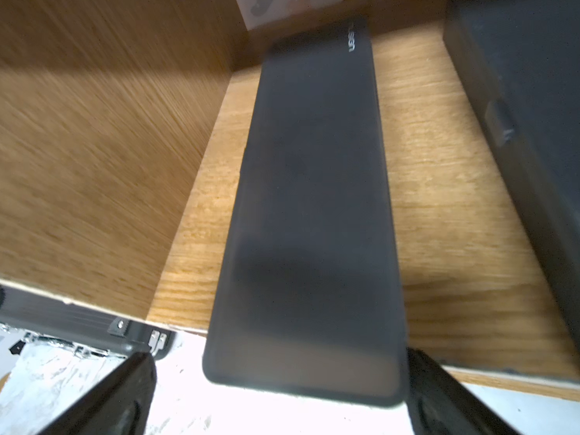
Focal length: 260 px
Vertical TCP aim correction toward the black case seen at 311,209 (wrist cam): up
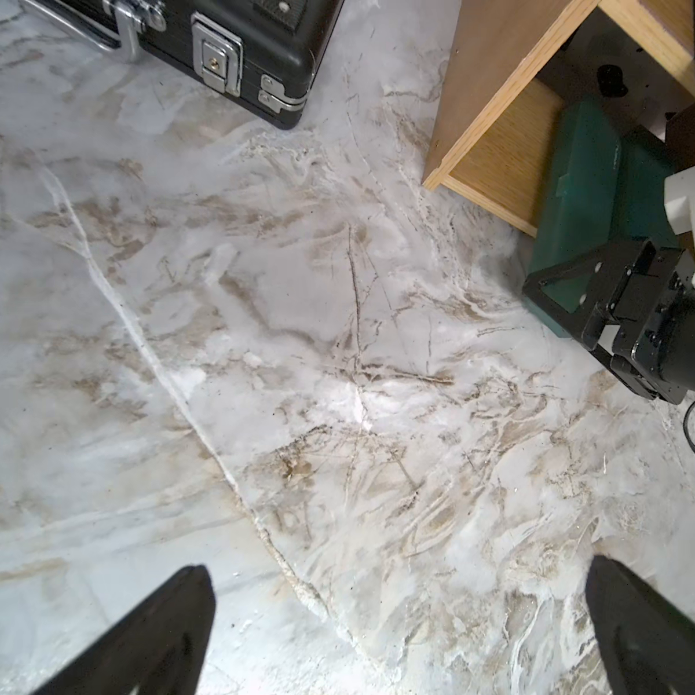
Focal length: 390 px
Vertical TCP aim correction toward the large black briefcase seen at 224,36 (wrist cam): up
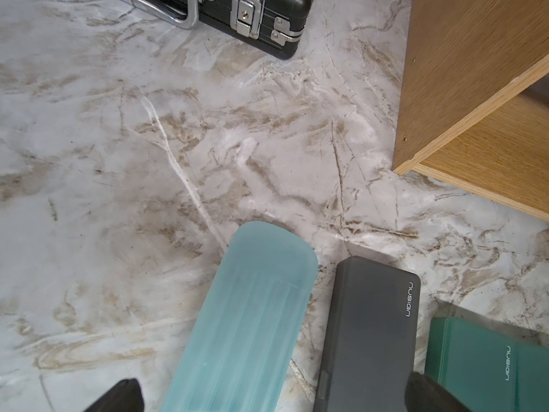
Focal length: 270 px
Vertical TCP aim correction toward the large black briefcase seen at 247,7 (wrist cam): up
